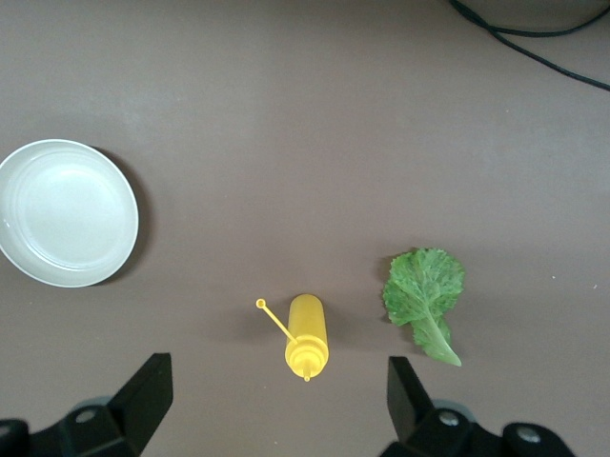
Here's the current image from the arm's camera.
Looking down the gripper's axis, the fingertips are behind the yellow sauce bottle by 0.24m.
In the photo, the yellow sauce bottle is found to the right of the gripper.
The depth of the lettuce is 0.51m.
